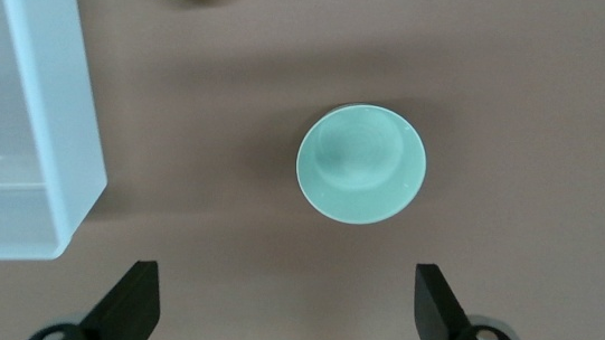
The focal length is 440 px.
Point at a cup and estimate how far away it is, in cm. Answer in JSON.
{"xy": [361, 162], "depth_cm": 45.8}
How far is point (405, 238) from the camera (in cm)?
49.1
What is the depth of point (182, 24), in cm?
40.7
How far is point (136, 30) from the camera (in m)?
0.408
